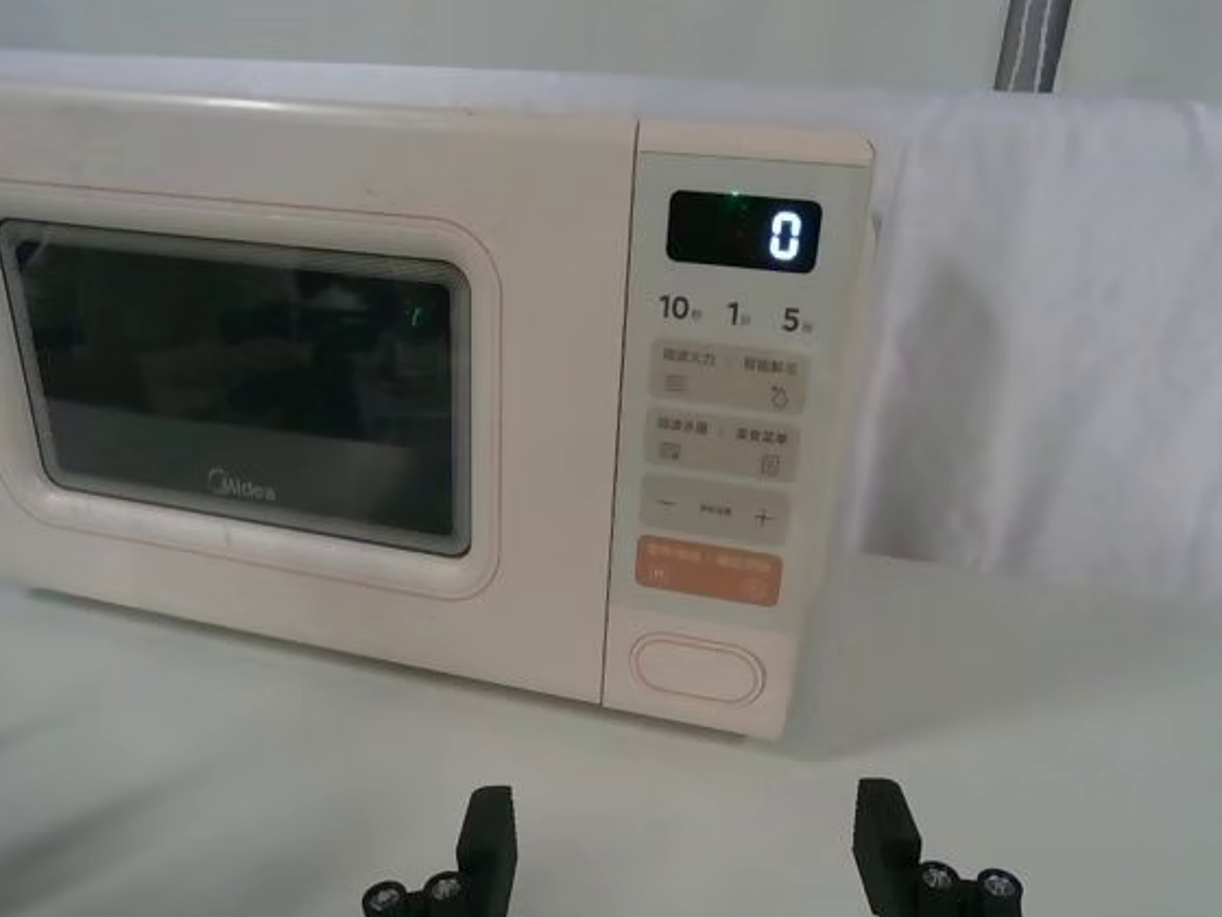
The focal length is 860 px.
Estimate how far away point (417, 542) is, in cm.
38.2
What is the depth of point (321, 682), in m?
0.407
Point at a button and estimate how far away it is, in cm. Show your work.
Location: (677, 664)
Opposite edges: (630, 657), (764, 679)
Span in pixels = √((764 - 630)² + (679 - 657)²) = 136 px
Actual span ≈ 5.7 cm
Depth = focal length · actual span / span in pixels = 860 · 5.7 / 136 = 36.0 cm
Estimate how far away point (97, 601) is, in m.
0.454
